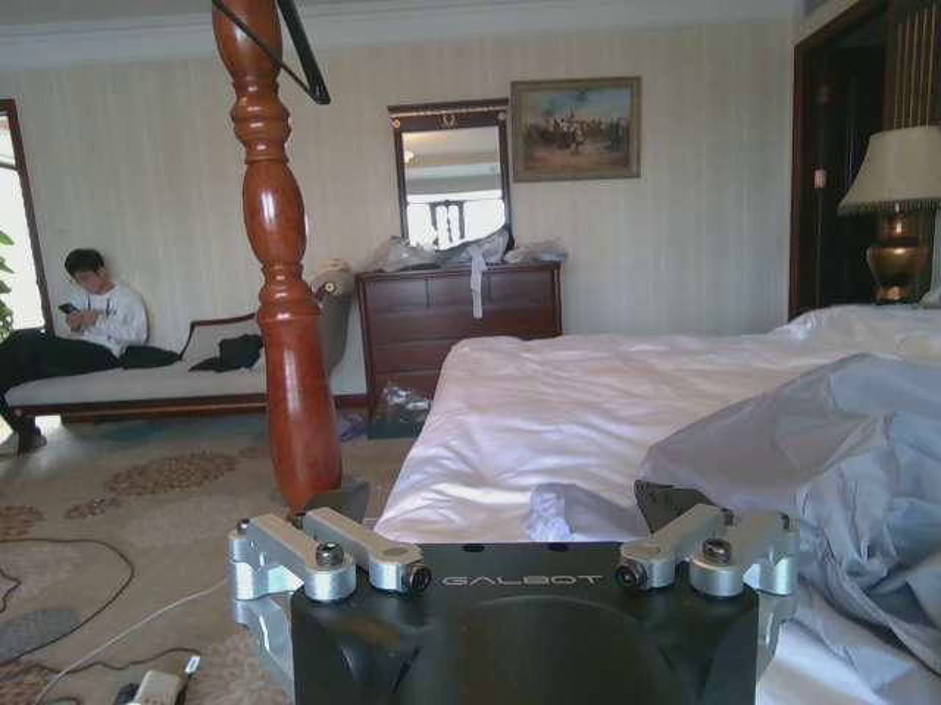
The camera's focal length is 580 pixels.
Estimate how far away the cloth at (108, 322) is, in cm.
384.1
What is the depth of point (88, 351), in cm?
342.2
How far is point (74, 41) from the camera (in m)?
3.606
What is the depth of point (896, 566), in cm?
39.2
